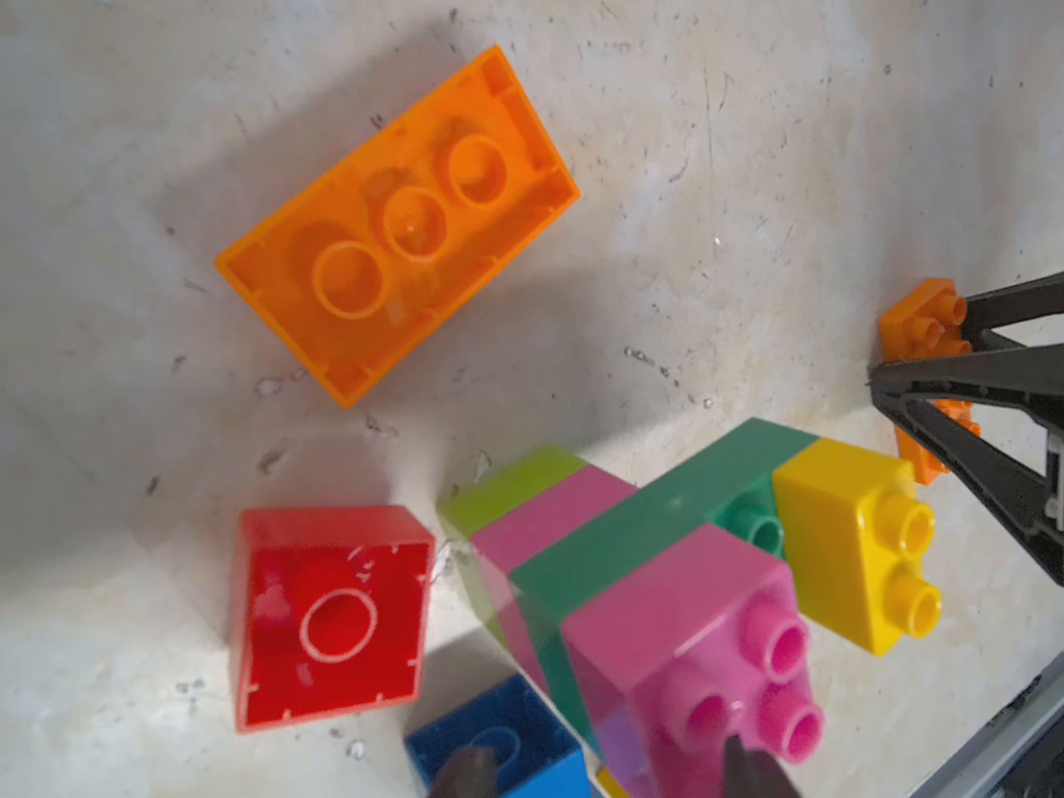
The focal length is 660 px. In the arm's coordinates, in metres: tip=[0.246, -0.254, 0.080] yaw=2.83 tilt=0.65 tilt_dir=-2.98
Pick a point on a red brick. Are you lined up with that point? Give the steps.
Red brick: pixel (334, 619)
Spot straight below the gripper: (424, 584)
Gap right in the picture ≈ -0.024 m
Gap up in the picture ≈ 0.008 m (measured in the arm's xy plane; from this camera angle, the point appears below the landing spot)
Picture right, in the arm's axes = (cos(yaw), sin(yaw)) = (cos(2.83), sin(2.83)) = (-0.952, 0.307)
Picture up, in the arm's axes = (-sin(yaw), cos(yaw)) = (-0.307, -0.952)
Move = gap right × picture right + gap up × picture up = -0.024 × (-0.952, 0.307) + 0.008 × (-0.307, -0.952) = (0.020, -0.015) m
Goal = tip + move = (0.246, -0.254) + (0.020, -0.015) = (0.266, -0.269) m
Length of the move = √(0.020² + (-0.015)²) = 0.025 m
Lined up (within 0.02 m)? 0.025 ≥ 0.02, so no
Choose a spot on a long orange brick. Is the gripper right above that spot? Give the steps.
Long orange brick: pixel (401, 228)
Spot straight below the gripper: (424, 584)
Gap right in the picture ≈ -0.005 m
Gap up in the picture ≈ 0.072 m
Picture right, in the arm's axes = (cos(yaw), sin(yaw)) = (cos(2.83), sin(2.83)) = (-0.952, 0.307)
Picture up, in the arm's axes = (-sin(yaw), cos(yaw)) = (-0.307, -0.952)
Move = gap right × picture right + gap up × picture up = -0.005 × (-0.952, 0.307) + 0.072 × (-0.307, -0.952) = (-0.017, -0.070) m
Goal = tip + move = (0.246, -0.254) + (-0.017, -0.070) = (0.229, -0.324) m
Length of the move = √((-0.017)² + (-0.070)²) = 0.072 m
Lined up (within 0.02 m)? 0.072 ≥ 0.02, so no
